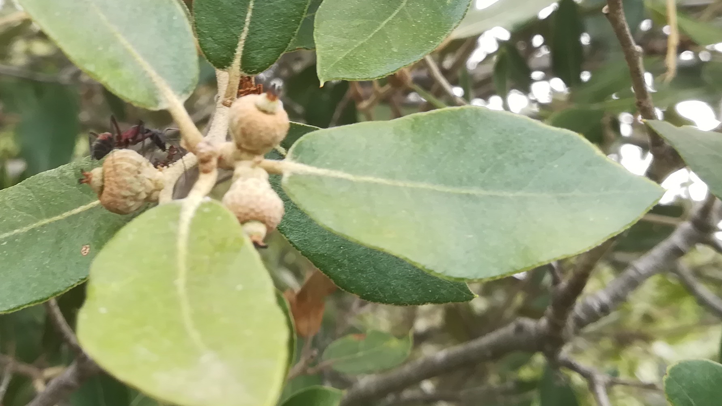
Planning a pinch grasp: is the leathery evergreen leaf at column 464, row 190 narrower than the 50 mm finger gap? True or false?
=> True.
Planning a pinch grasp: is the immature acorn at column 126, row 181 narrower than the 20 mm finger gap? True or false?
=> True.
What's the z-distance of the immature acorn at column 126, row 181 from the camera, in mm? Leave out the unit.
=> 125
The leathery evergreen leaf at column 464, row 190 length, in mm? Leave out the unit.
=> 43
